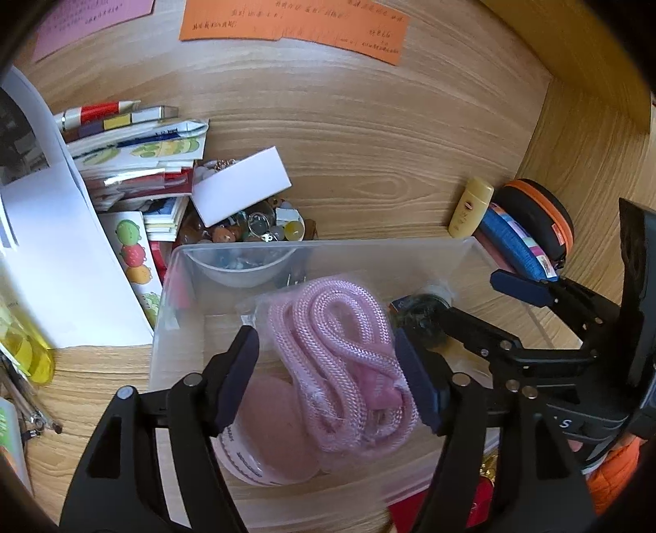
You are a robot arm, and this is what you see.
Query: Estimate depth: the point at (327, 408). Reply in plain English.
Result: Somewhere near 110 mm.
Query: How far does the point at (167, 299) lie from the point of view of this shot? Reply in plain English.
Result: Somewhere near 116 mm.
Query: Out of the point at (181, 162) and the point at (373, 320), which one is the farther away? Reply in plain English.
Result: The point at (373, 320) is further away.
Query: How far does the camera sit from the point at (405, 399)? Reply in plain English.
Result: The depth is 118 mm.
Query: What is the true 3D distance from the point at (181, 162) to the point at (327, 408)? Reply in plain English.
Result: 147 mm
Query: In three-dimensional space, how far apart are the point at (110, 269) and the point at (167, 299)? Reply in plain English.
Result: Straight line: 47 mm.
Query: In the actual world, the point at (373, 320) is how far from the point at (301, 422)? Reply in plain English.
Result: Just about 76 mm.
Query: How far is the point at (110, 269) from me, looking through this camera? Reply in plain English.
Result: Approximately 110 mm.
